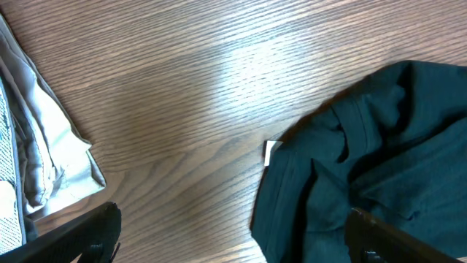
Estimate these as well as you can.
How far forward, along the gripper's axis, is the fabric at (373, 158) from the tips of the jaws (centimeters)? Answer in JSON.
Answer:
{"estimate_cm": 13.0}
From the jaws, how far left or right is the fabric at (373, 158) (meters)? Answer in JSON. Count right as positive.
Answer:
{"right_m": 0.140}
